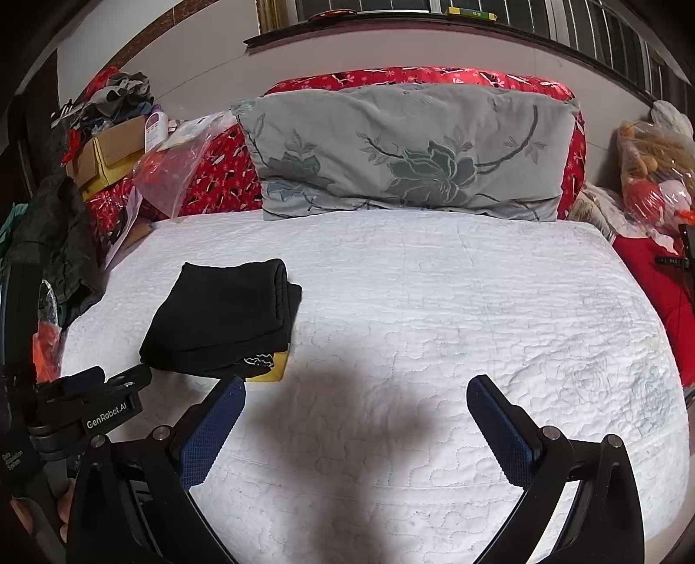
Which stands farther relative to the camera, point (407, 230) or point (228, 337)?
point (407, 230)

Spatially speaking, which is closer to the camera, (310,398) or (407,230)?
(310,398)

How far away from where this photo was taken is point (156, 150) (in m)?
0.559

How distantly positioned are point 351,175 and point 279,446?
0.433 meters

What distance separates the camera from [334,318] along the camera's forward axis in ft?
0.949

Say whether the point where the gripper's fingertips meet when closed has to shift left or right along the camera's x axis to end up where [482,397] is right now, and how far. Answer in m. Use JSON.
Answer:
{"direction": "right", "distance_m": 0.048}

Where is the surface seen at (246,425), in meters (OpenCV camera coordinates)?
(-0.099, 0.117, 0.212)

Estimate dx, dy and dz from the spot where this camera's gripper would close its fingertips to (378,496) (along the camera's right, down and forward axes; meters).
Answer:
(0.018, 0.118, 0.037)

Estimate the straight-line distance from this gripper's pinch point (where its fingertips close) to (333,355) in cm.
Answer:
13.3

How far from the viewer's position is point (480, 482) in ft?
0.527

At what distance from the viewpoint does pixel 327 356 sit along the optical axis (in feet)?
0.845

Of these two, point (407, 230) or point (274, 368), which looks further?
point (407, 230)

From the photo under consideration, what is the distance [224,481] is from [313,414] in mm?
109

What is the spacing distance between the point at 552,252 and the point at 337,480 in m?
0.436

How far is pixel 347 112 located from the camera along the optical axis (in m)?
0.364

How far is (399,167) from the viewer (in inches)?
16.38

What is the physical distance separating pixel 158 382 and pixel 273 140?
424 mm

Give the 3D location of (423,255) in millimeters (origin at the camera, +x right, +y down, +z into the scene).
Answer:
(95, -59, 357)

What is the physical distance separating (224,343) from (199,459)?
18.1cm

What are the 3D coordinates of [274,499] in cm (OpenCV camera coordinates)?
(-6.6, 16.6, 16.8)

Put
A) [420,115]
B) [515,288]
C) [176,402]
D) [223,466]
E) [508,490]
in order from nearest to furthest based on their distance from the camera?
[508,490]
[223,466]
[176,402]
[515,288]
[420,115]

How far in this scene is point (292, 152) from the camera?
418mm

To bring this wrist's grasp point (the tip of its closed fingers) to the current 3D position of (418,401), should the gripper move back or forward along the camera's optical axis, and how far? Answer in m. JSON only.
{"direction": "forward", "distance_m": 0.089}

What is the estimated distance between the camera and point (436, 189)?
439 mm

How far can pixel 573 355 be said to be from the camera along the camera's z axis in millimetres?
217

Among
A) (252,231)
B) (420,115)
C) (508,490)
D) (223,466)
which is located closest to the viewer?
(508,490)

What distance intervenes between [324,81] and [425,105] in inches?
9.03
